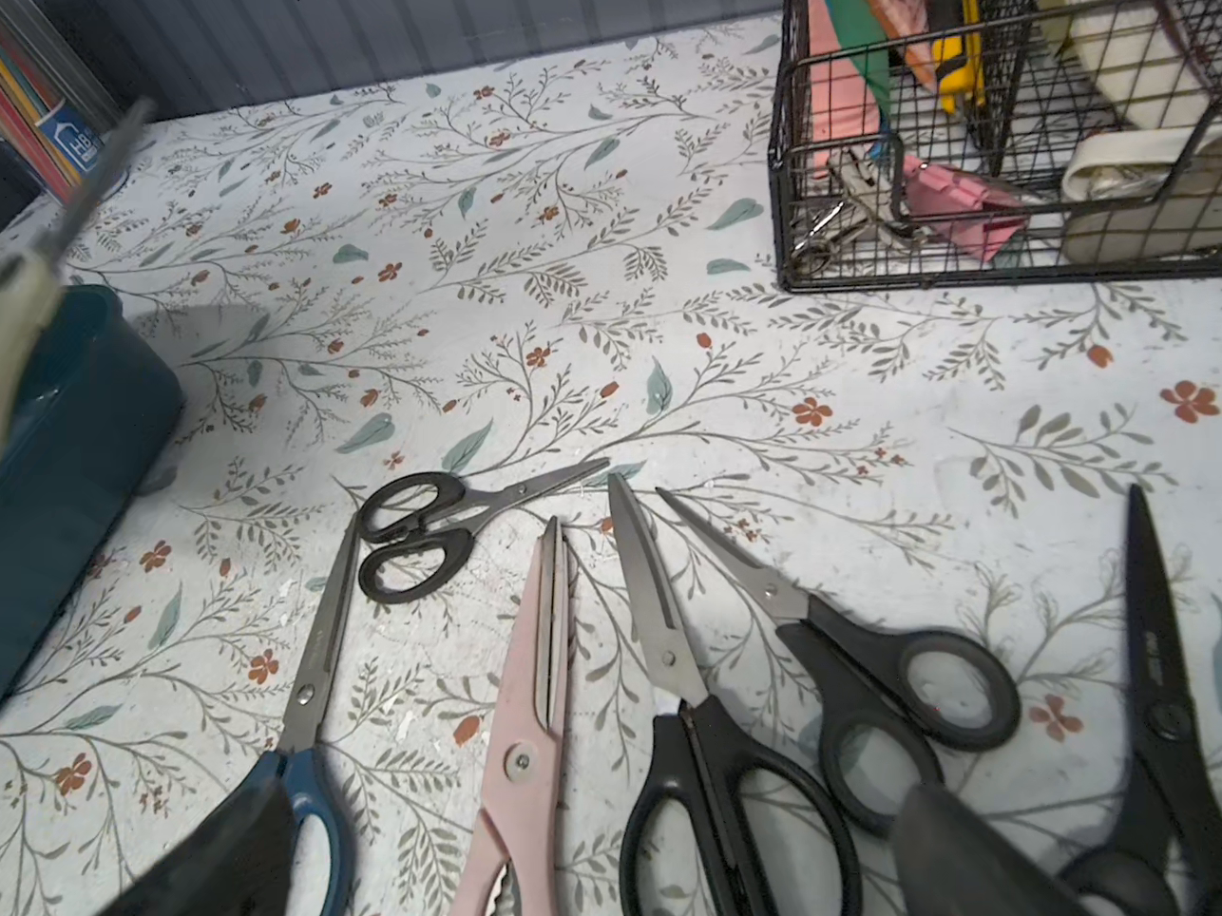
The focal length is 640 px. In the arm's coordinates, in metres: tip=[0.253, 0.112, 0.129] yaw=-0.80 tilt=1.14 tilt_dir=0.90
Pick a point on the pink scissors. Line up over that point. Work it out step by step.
Pink scissors: at (511, 837)
Where the gripper would land: (710, 904)
Error right in the image ≈ -0.064 m
Error up in the image ≈ 0.019 m
Image right, in the arm's axes = (cos(yaw), sin(yaw)) = (cos(-0.80), sin(-0.80)) = (0.697, -0.717)
Image up, in the arm's axes = (-sin(yaw), cos(yaw)) = (0.717, 0.697)
Move = error right × image right + error up × image up = -0.064 × (0.697, -0.717) + 0.019 × (0.717, 0.697) = (-0.031, 0.059) m
Target = tip + move = (0.253, 0.112) + (-0.031, 0.059) = (0.222, 0.171) m
Distance to move = √((-0.031)² + 0.059²) = 0.067 m
Already lined up (within 0.02 m)? 0.067 ≥ 0.02, so no
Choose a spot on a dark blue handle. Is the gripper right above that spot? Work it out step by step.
Dark blue handle: at (302, 773)
Where the gripper would land: (710, 904)
Error right in the image ≈ -0.148 m
Error up in the image ≈ 0.041 m
Image right, in the arm's axes = (cos(yaw), sin(yaw)) = (cos(-0.80), sin(-0.80)) = (0.697, -0.717)
Image up, in the arm's axes = (-sin(yaw), cos(yaw)) = (0.717, 0.697)
Move = error right × image right + error up × image up = -0.148 × (0.697, -0.717) + 0.041 × (0.717, 0.697) = (-0.074, 0.135) m
Target = tip + move = (0.253, 0.112) + (-0.074, 0.135) = (0.179, 0.247) m
Distance to move = √((-0.074)² + 0.135²) = 0.154 m
Lined up (within 0.02 m)? 0.154 ≥ 0.02, so no
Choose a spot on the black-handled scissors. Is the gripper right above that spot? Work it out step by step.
Black-handled scissors: at (404, 536)
Where the gripper would land: (710, 904)
Error right in the image ≈ -0.128 m
Error up in the image ≈ 0.135 m
Image right, in the arm's axes = (cos(yaw), sin(yaw)) = (cos(-0.80), sin(-0.80)) = (0.697, -0.717)
Image up, in the arm's axes = (-sin(yaw), cos(yaw)) = (0.717, 0.697)
Move = error right × image right + error up × image up = -0.128 × (0.697, -0.717) + 0.135 × (0.717, 0.697) = (0.008, 0.186) m
Target = tip + move = (0.253, 0.112) + (0.008, 0.186) = (0.261, 0.298) m
Distance to move = √(0.008² + 0.186²) = 0.186 m
Lined up (within 0.02 m)? 0.186 ≥ 0.02, so no
